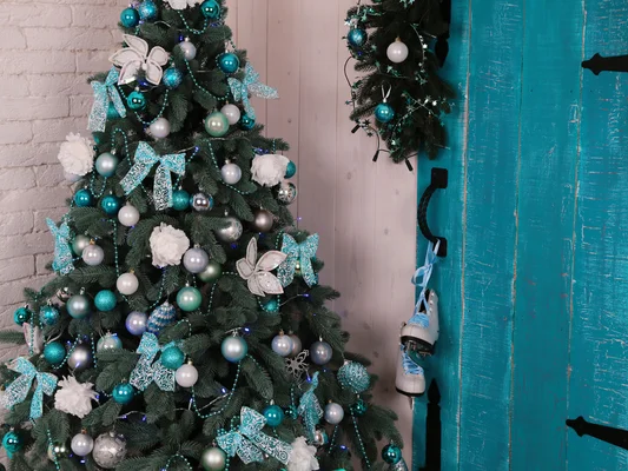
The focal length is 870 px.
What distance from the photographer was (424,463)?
265 cm

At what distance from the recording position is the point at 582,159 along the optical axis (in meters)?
2.16

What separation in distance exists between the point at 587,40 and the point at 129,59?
111 cm

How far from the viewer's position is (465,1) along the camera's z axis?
2.36 meters

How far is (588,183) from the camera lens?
2.16 meters

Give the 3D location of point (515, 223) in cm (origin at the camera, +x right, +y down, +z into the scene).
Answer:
(53, -3, 232)

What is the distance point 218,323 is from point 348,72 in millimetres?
1004

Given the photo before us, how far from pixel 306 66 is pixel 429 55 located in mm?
586

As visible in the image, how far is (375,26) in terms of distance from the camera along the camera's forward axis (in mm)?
2346

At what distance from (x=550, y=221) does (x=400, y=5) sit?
688mm

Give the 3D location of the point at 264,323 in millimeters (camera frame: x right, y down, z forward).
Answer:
(-123, 217, 2161)

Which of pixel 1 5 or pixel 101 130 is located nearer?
pixel 101 130

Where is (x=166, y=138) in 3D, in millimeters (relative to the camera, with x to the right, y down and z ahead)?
(-362, -239, 2140)

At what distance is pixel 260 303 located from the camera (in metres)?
2.19

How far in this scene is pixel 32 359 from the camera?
2.26 m

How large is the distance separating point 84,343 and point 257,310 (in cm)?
45

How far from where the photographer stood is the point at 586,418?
2.22m

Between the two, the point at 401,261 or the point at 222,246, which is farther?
the point at 401,261

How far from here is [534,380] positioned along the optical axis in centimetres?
232

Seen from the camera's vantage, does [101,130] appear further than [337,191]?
No

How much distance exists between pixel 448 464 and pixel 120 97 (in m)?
1.41
